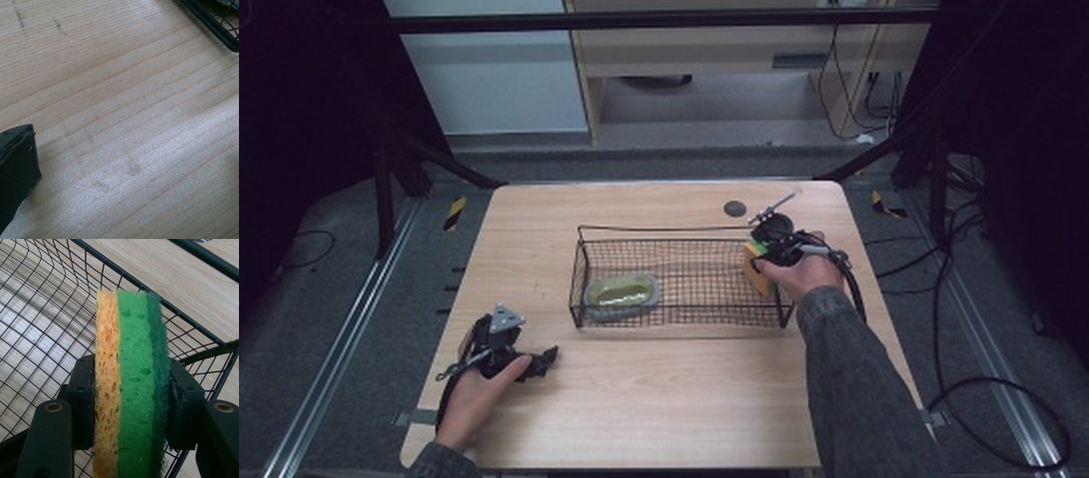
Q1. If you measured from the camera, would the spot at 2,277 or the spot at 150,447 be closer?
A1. The spot at 150,447

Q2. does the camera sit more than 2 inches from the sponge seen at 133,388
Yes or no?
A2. Yes

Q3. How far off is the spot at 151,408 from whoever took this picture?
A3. 3.0 inches

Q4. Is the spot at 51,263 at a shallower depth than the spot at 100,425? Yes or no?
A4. No

